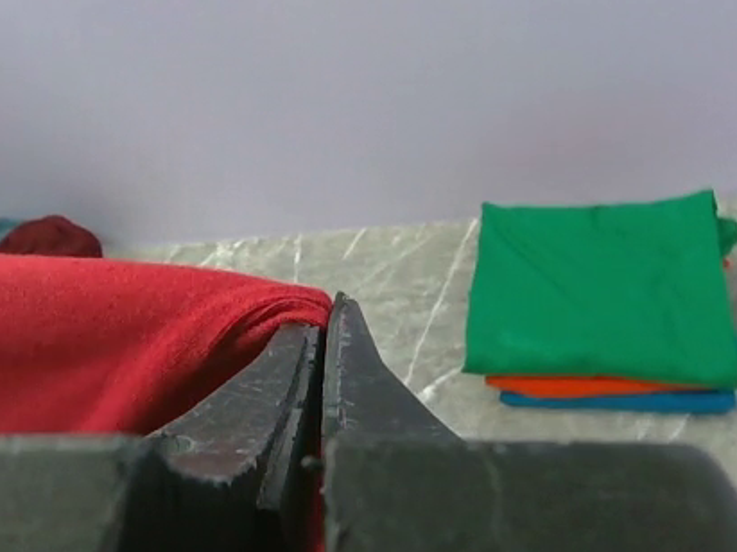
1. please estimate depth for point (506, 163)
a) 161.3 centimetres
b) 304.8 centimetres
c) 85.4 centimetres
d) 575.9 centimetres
c
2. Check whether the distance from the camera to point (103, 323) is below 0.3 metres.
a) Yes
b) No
a
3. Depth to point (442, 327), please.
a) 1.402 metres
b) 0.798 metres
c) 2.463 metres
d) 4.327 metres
b
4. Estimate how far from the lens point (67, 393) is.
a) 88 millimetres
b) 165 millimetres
b
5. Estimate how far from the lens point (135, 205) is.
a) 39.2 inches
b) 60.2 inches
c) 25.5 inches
a
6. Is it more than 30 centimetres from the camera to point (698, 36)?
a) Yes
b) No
a
